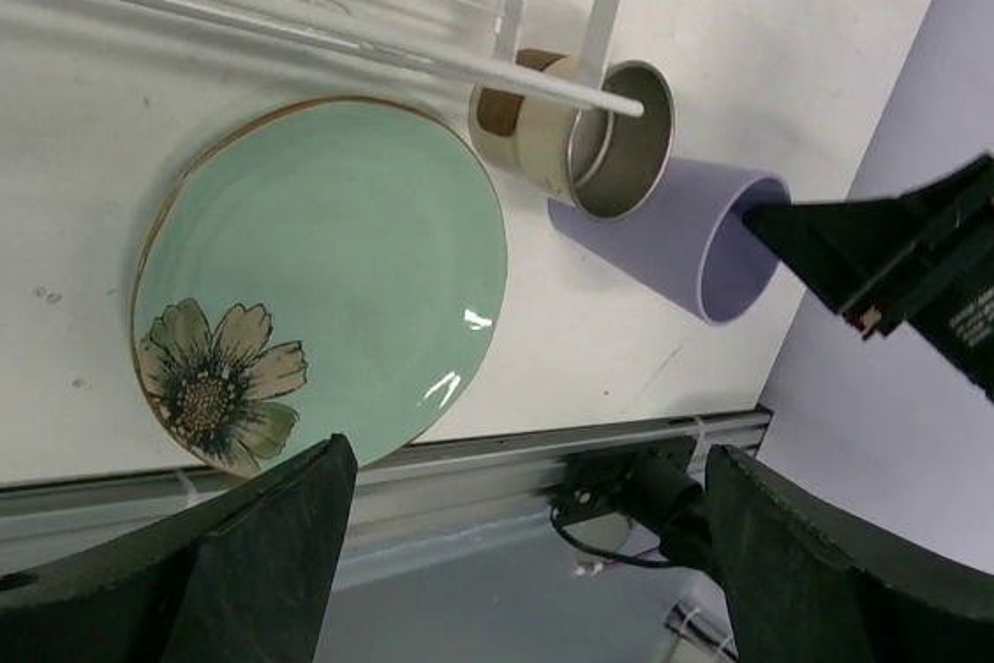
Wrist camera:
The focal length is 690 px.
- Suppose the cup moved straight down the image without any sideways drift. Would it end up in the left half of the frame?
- No
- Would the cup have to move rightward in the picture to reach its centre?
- No
